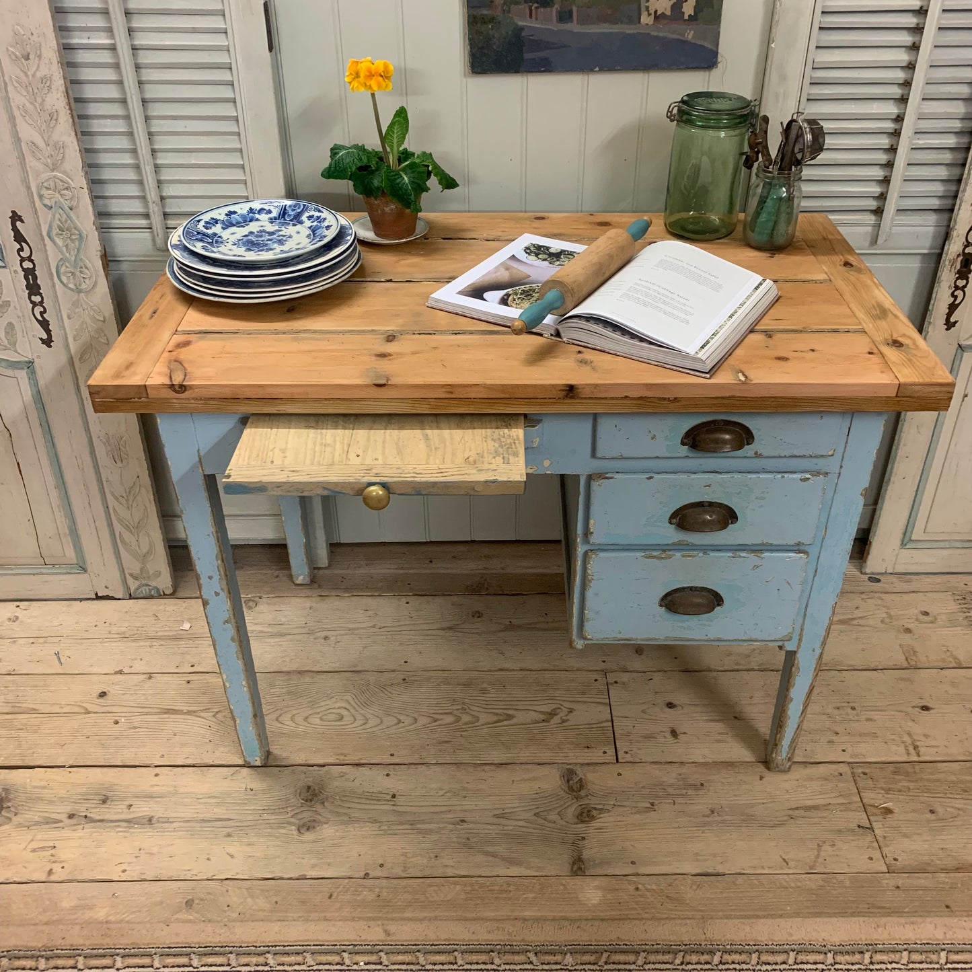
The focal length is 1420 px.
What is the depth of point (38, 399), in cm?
231.1
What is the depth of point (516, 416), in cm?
178.7
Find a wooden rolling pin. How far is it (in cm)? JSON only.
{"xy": [582, 275], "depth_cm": 184.0}
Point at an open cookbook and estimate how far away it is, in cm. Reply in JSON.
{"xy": [626, 306], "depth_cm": 181.9}
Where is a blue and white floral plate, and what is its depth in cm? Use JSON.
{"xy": [259, 294], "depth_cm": 188.5}
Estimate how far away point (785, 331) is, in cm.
185.1
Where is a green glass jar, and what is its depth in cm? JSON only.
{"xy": [705, 163], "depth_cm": 205.9}
